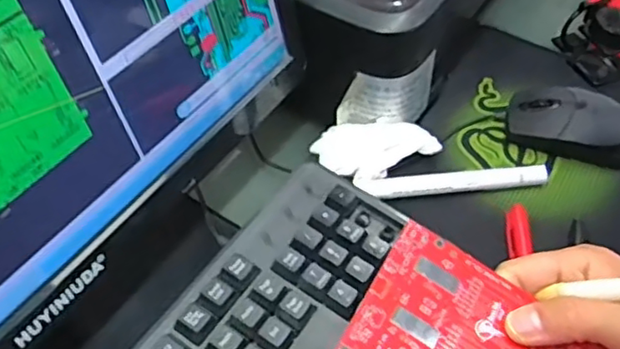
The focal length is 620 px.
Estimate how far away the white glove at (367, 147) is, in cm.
46.7
